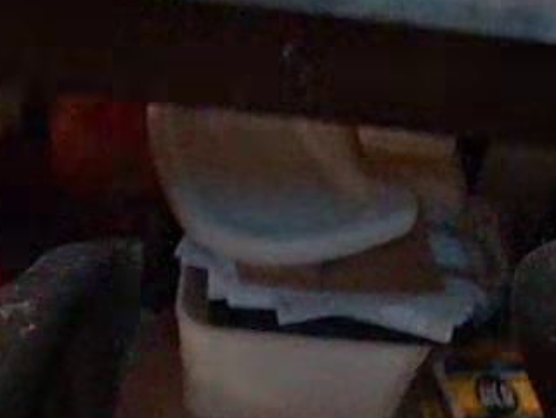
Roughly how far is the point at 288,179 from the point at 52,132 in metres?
0.314

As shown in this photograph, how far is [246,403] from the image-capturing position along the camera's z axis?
90.6 centimetres

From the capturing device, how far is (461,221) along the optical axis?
2.982 feet

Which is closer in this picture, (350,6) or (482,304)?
(350,6)

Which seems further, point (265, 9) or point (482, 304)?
point (482, 304)

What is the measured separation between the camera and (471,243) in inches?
34.82

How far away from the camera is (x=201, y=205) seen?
32.10 inches

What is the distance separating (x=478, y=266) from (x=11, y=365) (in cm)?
84.1

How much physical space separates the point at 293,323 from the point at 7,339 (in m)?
0.769

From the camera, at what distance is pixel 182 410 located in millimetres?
914

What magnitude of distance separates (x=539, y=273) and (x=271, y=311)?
0.735 meters

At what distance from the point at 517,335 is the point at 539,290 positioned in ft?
0.040

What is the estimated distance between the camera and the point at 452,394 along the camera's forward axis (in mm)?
942

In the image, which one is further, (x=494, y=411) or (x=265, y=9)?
(x=494, y=411)

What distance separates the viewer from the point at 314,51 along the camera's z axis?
0.377m

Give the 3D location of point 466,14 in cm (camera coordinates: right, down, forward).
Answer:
(9.6, -9.8, 36.3)

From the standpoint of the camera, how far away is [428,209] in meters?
0.911

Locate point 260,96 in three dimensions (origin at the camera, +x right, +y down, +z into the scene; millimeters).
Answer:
(-10, -62, 395)

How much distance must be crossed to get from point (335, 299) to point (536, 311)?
71.5cm

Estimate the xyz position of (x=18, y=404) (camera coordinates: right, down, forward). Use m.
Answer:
(-0.024, 0.018, 0.064)

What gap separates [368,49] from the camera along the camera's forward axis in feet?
1.230
